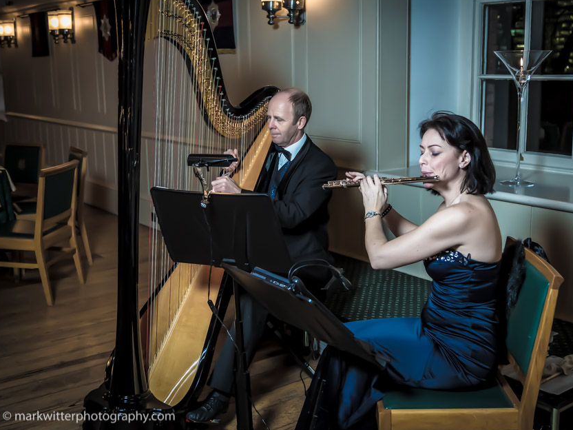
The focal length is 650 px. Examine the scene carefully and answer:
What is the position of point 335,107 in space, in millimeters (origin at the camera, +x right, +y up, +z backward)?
(287, 623, -3772)

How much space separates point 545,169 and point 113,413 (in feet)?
8.10

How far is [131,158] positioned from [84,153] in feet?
8.86

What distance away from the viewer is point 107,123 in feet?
20.6

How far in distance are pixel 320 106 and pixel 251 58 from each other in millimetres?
775

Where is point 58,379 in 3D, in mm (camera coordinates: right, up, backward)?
(-1000, -722, -2881)

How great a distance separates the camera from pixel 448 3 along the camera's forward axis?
141 inches

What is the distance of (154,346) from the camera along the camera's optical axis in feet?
7.89

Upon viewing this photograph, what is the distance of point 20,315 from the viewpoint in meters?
3.67

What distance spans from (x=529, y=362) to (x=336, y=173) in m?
1.23

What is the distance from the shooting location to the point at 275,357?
306cm

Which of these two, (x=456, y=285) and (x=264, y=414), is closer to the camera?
(x=456, y=285)

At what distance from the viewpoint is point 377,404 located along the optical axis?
184 cm

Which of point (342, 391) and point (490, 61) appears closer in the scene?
point (342, 391)

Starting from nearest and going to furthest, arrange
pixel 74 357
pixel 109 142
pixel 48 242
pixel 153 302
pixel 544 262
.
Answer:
pixel 544 262 → pixel 153 302 → pixel 74 357 → pixel 48 242 → pixel 109 142

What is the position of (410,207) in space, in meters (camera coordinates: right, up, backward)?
(0.65, 0.04, -3.40)

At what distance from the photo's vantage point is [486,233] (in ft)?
6.17

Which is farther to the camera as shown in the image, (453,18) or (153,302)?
(453,18)

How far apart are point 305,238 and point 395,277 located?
0.82 metres

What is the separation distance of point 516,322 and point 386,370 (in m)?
0.40

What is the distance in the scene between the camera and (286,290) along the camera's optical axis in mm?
1515

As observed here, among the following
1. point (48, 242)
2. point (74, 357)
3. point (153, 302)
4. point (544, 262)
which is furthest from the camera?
point (48, 242)

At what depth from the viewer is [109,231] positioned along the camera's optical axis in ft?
18.1
